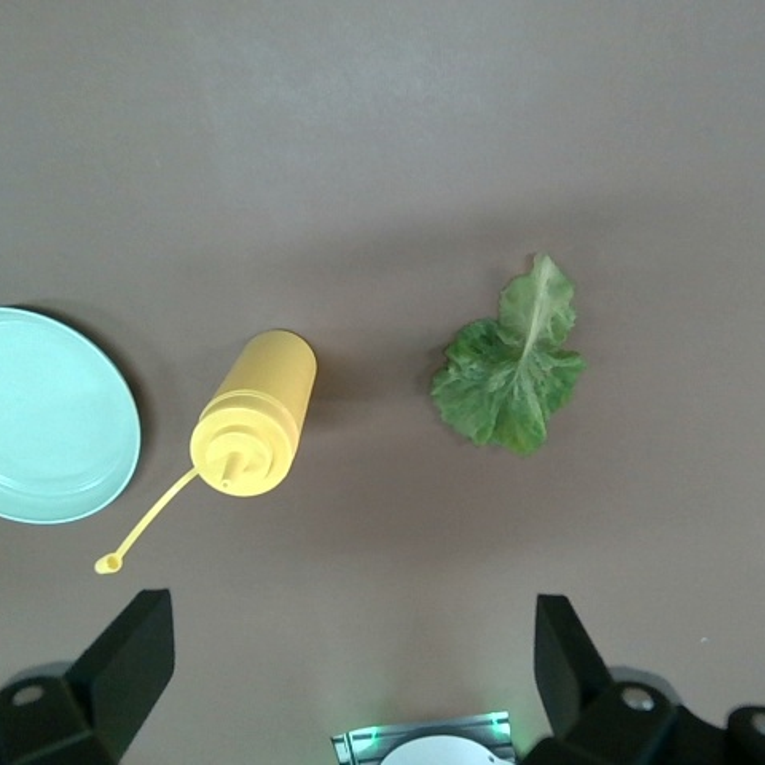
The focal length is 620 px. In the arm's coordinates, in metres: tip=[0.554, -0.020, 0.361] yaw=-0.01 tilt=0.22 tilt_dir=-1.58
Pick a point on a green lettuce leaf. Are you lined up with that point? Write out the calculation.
Green lettuce leaf: at (509, 375)
Going straight down, the gripper lands at: (381, 311)
Error right in the image: about 0.106 m
Error up in the image: about -0.052 m
Image right, in the arm's axes = (cos(yaw), sin(yaw)) = (cos(-0.01), sin(-0.01)) = (1.000, -0.010)
Image up, in the arm's axes = (-sin(yaw), cos(yaw)) = (0.010, 1.000)
Move = error right * image right + error up * image up = 0.106 * (1.000, -0.010) + (-0.052) * (0.010, 1.000) = (0.105, -0.053) m
Goal = tip + move = (0.554, -0.020) + (0.105, -0.053) = (0.659, -0.073) m
Length of the move = sqrt(0.105^2 + (-0.053)^2) = 0.118 m
Lined up (within 0.02 m)? 0.118 >= 0.02, so no
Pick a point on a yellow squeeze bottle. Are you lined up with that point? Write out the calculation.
Yellow squeeze bottle: at (246, 437)
Going straight down, the gripper lands at: (381, 311)
Error right in the image: about -0.077 m
Error up in the image: about -0.037 m
Image right, in the arm's axes = (cos(yaw), sin(yaw)) = (cos(-0.01), sin(-0.01)) = (1.000, -0.010)
Image up, in the arm's axes = (-sin(yaw), cos(yaw)) = (0.010, 1.000)
Move = error right * image right + error up * image up = -0.077 * (1.000, -0.010) + (-0.037) * (0.010, 1.000) = (-0.077, -0.036) m
Goal = tip + move = (0.554, -0.020) + (-0.077, -0.036) = (0.477, -0.056) m
Length of the move = sqrt((-0.077)^2 + (-0.036)^2) = 0.085 m
Lined up (within 0.02 m)? 0.085 >= 0.02, so no
